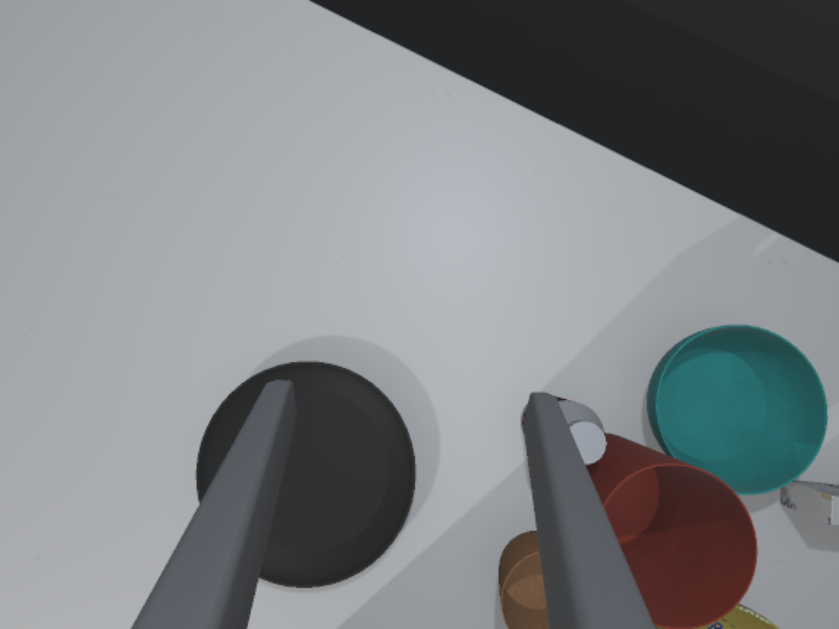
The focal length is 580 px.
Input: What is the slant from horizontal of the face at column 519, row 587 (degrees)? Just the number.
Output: 0
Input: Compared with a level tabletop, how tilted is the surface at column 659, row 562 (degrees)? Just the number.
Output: 90
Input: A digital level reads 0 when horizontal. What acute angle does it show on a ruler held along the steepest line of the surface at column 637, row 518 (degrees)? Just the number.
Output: 0
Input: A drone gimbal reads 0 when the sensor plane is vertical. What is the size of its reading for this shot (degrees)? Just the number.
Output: 85
